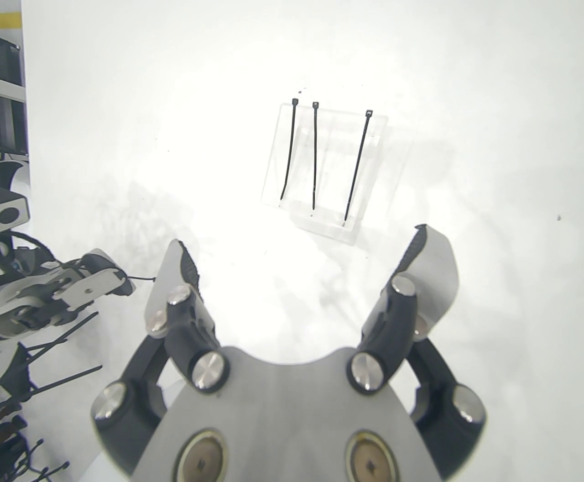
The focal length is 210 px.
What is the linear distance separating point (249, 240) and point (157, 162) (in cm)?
18.1

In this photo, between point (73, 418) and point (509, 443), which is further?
point (73, 418)

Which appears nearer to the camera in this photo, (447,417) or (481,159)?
(447,417)

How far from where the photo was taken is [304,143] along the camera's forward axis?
0.220 metres

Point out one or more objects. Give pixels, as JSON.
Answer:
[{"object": "clear stand", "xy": [379, 136]}]

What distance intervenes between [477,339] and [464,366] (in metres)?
0.030

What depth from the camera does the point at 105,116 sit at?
1.005 ft

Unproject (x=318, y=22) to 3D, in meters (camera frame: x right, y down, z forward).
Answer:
(0.011, -0.196, 0.196)

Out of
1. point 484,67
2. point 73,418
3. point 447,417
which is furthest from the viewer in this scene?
point 73,418

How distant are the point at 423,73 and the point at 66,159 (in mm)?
551

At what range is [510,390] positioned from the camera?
0.179 m

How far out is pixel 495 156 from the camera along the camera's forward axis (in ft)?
0.556

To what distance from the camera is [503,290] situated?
0.178 m

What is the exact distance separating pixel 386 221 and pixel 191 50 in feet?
0.992

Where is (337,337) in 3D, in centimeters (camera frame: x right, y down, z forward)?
(3.6, 13.2, 23.8)

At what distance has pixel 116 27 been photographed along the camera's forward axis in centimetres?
27.0

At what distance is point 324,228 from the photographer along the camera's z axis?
22.6 cm

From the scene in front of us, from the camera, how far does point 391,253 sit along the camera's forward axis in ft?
0.675
